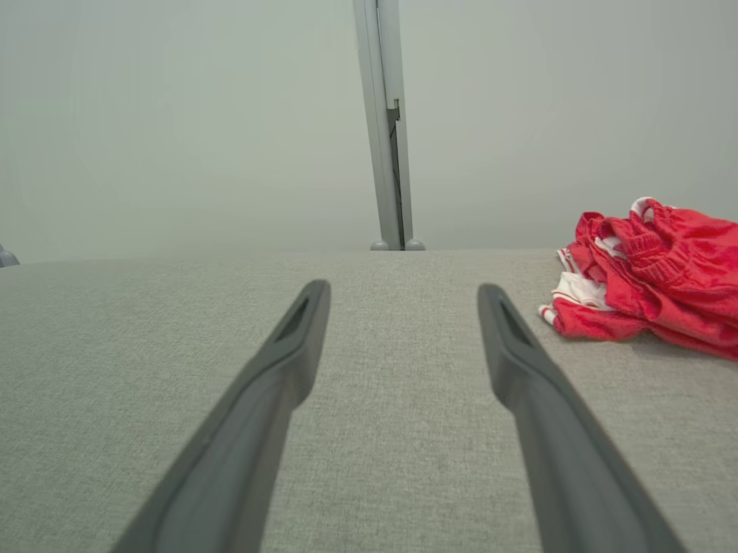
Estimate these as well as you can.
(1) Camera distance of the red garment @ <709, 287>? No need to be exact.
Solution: 218 mm
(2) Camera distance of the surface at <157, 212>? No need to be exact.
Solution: 832 mm
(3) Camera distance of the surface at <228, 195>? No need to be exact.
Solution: 775 mm
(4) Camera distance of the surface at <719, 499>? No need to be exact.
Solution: 160 mm
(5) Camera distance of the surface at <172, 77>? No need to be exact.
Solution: 681 mm
